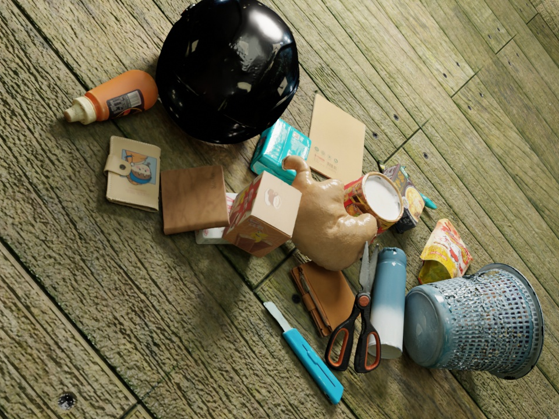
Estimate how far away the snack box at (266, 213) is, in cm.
86.1
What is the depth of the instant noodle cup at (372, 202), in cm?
106.0
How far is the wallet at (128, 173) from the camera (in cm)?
82.5
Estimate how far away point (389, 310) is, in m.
0.987
